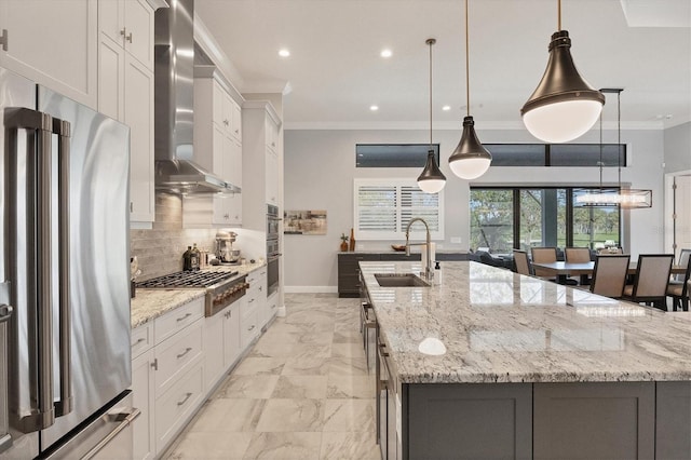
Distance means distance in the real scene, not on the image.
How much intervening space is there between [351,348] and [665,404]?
3.03m

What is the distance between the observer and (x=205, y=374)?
8.10 feet

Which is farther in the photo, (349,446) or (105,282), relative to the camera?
(349,446)

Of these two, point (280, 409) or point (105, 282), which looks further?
point (280, 409)

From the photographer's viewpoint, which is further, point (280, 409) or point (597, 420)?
point (280, 409)

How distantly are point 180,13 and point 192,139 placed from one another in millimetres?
1003

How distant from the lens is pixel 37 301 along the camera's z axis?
970 mm

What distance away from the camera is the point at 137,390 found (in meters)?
1.66

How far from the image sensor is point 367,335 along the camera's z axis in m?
2.45

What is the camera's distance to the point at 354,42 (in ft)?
12.9

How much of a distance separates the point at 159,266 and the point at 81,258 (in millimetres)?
1967

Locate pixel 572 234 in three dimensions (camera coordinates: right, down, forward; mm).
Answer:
(4675, 100, 7199)

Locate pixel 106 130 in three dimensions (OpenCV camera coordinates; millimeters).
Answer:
(-880, -367, 1287)

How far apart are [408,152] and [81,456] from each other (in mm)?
6712

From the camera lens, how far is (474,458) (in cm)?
96

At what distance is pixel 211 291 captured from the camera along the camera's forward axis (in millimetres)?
2459

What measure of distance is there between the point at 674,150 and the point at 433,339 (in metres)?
8.51

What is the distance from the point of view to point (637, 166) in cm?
704

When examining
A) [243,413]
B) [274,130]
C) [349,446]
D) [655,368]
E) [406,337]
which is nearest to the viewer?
[655,368]

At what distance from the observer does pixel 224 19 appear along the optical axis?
11.5 feet

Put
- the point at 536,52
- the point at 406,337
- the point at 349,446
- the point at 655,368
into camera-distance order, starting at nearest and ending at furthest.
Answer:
the point at 655,368
the point at 406,337
the point at 349,446
the point at 536,52

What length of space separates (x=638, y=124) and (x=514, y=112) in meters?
2.84

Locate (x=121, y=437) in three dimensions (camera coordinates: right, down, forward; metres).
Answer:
(-0.87, 0.81, 1.36)
